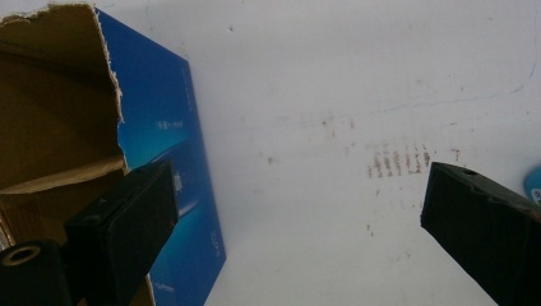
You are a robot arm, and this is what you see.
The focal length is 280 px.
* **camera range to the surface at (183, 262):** 0.23 metres
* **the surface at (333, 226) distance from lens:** 0.34 metres
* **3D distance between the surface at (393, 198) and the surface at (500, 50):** 0.19 metres
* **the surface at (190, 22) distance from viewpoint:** 0.31 metres
